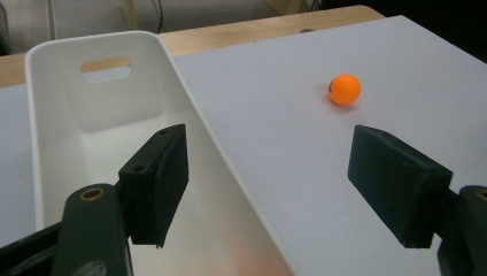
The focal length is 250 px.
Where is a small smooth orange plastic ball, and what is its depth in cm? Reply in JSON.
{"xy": [346, 89], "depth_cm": 31.7}
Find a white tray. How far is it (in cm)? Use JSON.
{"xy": [95, 117], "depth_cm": 25.3}
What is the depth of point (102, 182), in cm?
22.7
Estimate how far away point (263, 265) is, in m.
0.146
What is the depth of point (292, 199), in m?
0.242
